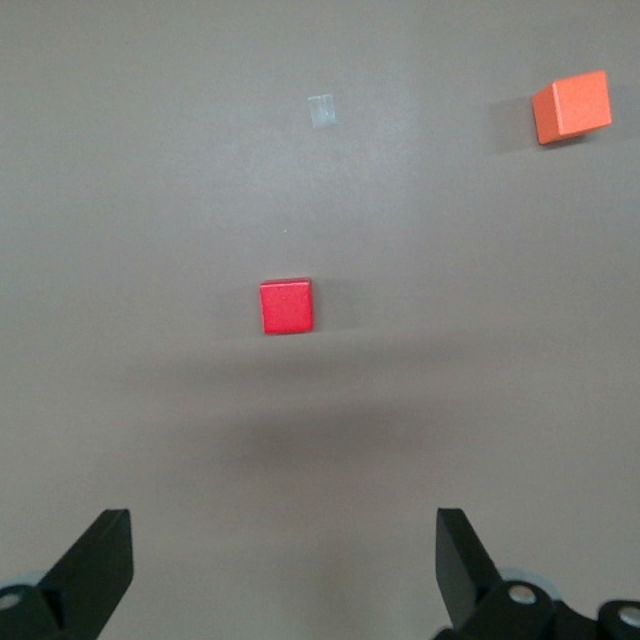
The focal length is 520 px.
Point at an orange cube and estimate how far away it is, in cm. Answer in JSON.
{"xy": [572, 107], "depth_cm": 47.3}
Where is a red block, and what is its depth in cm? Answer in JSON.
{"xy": [284, 299], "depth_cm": 50.2}
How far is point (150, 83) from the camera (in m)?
0.515
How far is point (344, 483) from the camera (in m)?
0.585
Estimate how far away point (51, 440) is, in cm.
57.7
